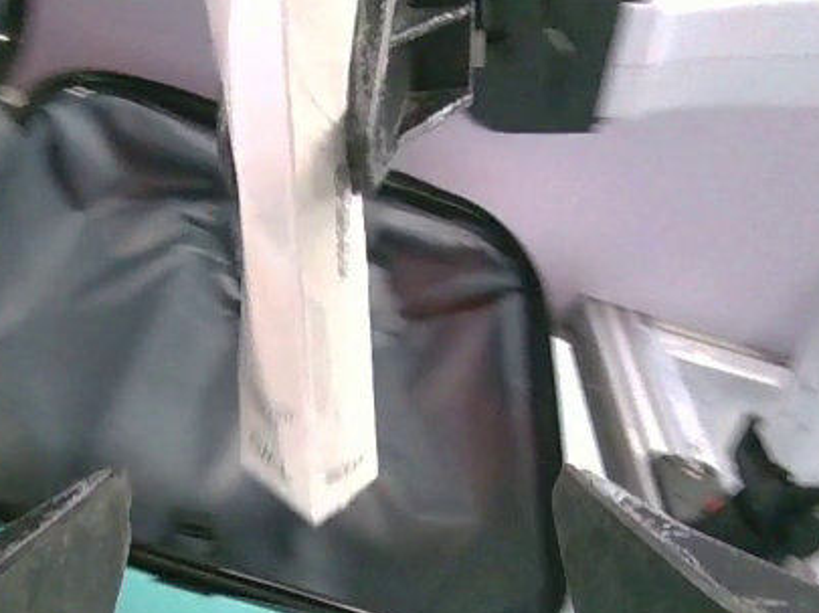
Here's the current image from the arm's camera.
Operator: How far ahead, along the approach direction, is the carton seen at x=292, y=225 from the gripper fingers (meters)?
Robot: Around 0.048 m forward.
